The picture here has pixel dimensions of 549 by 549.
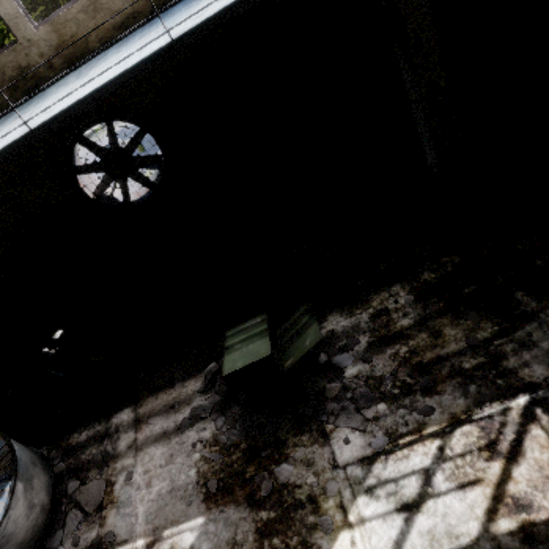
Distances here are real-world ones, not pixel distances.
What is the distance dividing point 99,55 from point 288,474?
314 inches

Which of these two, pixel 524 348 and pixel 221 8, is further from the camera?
pixel 221 8

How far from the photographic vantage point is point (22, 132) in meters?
7.46

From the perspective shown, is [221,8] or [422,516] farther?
[221,8]

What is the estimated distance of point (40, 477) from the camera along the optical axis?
7.04m

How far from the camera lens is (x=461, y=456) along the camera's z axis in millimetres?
5634

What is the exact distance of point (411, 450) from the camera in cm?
588

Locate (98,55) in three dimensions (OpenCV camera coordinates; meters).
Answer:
(-3.38, -4.15, 9.22)

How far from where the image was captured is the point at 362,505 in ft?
18.5

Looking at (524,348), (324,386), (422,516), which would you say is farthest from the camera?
(324,386)

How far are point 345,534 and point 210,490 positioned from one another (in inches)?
72.7

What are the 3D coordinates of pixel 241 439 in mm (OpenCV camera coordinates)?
(-493, 2254, 6825)

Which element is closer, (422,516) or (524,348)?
(422,516)

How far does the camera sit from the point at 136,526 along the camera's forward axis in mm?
6471

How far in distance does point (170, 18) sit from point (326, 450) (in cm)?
726

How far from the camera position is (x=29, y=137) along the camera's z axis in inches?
296

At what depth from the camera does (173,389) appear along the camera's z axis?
802 centimetres

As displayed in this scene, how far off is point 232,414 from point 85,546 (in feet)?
8.79

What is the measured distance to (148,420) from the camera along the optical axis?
774cm

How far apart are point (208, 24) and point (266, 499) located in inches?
255

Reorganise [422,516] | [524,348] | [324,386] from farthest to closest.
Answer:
[324,386]
[524,348]
[422,516]

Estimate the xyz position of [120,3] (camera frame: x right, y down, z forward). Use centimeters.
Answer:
(-283, -488, 885)

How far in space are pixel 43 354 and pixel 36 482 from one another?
12.4ft
